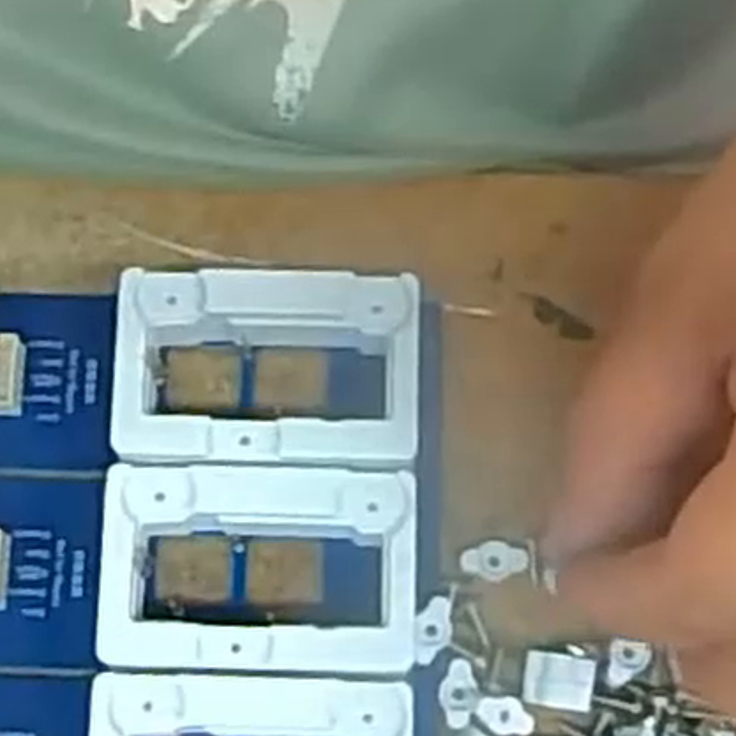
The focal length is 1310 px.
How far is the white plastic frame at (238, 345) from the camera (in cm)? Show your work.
Opposite edges: (114, 365), (421, 371)
Real size ≈ 6.3 cm
Size in pixels = √((421 − 114)² + (371 − 365)²) = 307 px
Distance = focal length × real size ÷ size in pixels = 1310 × 6.3 ÷ 307 = 26.9 cm
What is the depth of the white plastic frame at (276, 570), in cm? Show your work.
Opposite edges: (99, 566), (417, 575)
Real size ≈ 6.3 cm
Size in pixels = √((417 − 99)² + (575 − 566)²) = 318 px
Distance = focal length × real size ÷ size in pixels = 1310 × 6.3 ÷ 318 = 26.0 cm
